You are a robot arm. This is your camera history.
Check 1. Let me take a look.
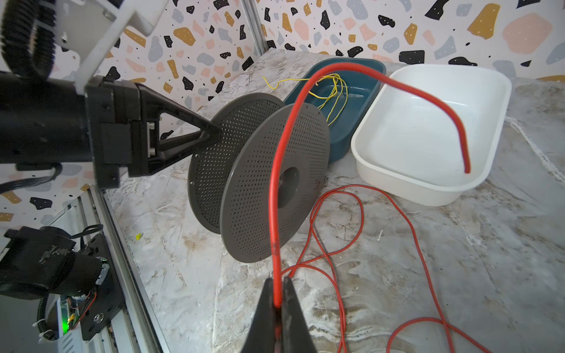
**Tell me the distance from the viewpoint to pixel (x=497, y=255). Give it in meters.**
0.237 m

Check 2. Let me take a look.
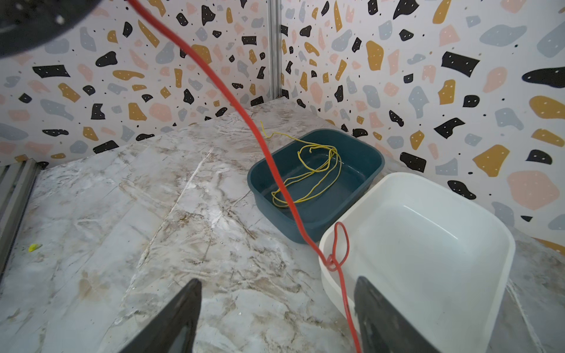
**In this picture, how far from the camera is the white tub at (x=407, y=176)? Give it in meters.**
0.335 m

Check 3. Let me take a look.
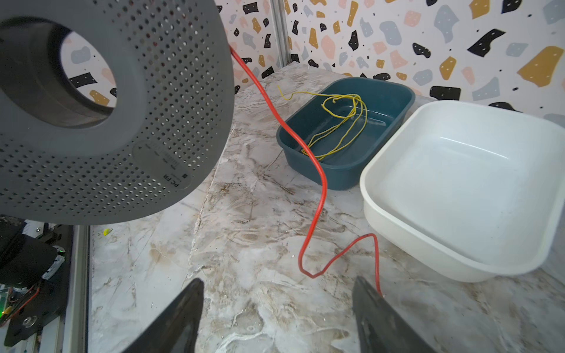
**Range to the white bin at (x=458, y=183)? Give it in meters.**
0.290 m

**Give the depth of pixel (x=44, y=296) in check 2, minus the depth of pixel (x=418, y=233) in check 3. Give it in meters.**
0.073 m

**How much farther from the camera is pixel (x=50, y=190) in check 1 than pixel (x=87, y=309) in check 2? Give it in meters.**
0.274 m

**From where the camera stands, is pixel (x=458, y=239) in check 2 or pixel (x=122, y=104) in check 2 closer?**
Pixel (x=458, y=239) in check 2

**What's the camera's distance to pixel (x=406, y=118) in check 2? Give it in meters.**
0.439 m

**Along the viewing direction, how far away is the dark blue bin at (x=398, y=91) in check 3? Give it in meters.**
0.372 m

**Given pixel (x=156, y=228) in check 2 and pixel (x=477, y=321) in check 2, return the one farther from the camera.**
Pixel (x=156, y=228) in check 2

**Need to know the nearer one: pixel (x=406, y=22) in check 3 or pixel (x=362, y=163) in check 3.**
Pixel (x=362, y=163) in check 3

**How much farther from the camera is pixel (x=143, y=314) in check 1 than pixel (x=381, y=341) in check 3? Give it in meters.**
0.255 m

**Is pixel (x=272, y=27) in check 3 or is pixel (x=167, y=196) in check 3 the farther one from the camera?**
Pixel (x=272, y=27) in check 3

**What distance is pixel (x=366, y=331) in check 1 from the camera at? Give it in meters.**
0.234 m

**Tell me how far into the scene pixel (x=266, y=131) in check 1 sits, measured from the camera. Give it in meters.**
0.188 m

